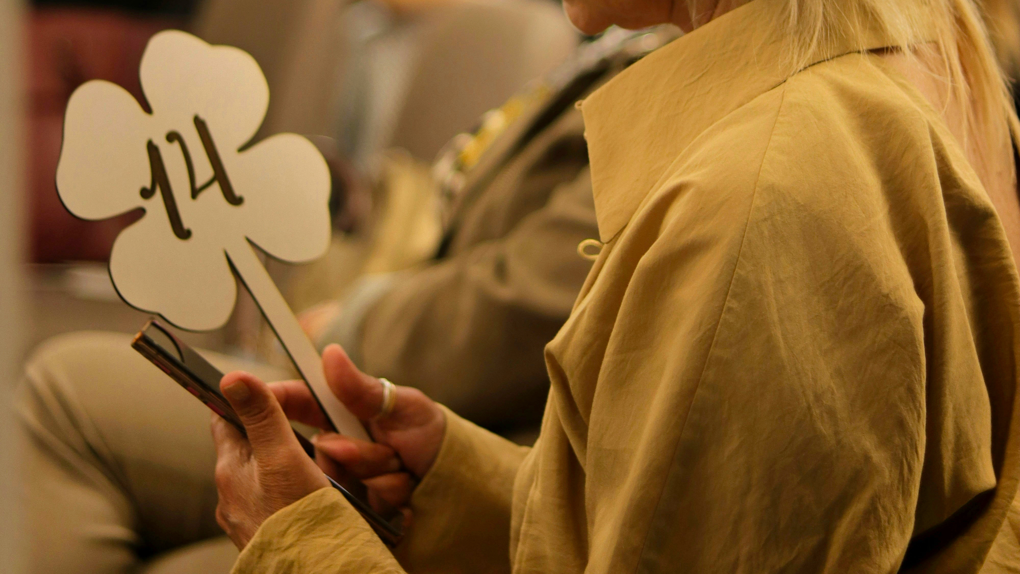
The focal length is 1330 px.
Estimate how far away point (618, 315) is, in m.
0.548
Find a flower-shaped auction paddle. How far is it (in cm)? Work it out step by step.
Location: (201, 193)
Edge pixels: (143, 55), (363, 438)
Size in the image = sqrt((363 - 143)^2 + (438 - 55)^2) = 442 px
Real size: about 21.0 cm
Depth = focal length * real size / size in the image = 1330 * 21.0 / 442 = 63.2 cm
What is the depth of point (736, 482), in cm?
52.3
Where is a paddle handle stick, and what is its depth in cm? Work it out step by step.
Location: (291, 337)
Edge pixels: (234, 245), (361, 439)
Size in the image = sqrt((361 - 234)^2 + (439 - 245)^2) = 232 px
Real size: about 11.5 cm
Depth = focal length * real size / size in the image = 1330 * 11.5 / 232 = 65.9 cm
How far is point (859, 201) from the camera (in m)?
0.529
